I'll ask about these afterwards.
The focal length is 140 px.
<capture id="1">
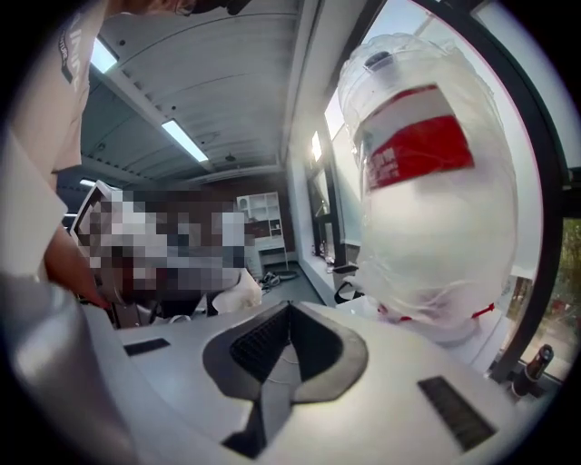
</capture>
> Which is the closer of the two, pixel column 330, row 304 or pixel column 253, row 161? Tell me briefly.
Going with pixel column 330, row 304.
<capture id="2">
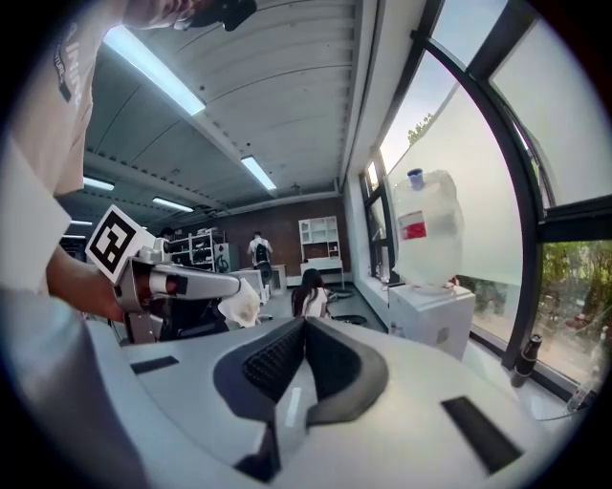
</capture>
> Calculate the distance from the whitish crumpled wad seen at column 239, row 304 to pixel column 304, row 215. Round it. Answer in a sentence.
It's about 13 feet.
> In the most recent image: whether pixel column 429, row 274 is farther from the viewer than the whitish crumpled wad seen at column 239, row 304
Yes.
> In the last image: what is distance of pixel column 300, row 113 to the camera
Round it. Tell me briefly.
5 feet from the camera.
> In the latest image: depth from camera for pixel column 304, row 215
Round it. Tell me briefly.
Estimated at 13 feet.
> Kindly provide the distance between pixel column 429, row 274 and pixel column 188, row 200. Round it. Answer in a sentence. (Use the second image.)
My estimate is 17 feet.
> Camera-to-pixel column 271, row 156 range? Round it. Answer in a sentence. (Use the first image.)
It's roughly 11 feet from the lens.
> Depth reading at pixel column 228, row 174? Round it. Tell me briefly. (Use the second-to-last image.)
Looks like 10 feet.
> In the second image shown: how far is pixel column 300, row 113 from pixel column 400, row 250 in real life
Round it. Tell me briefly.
Just about 7 feet.
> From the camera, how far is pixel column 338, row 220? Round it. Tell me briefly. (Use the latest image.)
Maybe 13 feet.
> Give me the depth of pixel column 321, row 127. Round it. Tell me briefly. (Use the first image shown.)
Roughly 5 feet.
